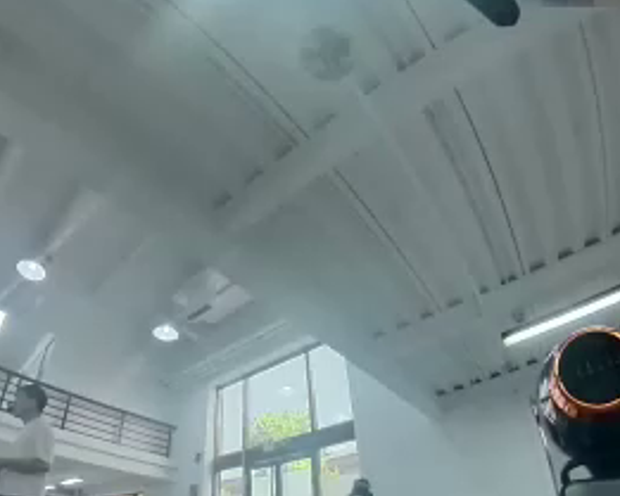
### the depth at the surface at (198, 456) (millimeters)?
~6094 millimeters

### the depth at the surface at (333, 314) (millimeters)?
~2757 millimeters

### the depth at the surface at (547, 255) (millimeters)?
~2679 millimeters

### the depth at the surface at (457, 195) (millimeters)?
~2224 millimeters

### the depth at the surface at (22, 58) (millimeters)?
~1323 millimeters

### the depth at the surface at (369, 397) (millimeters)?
~4993 millimeters

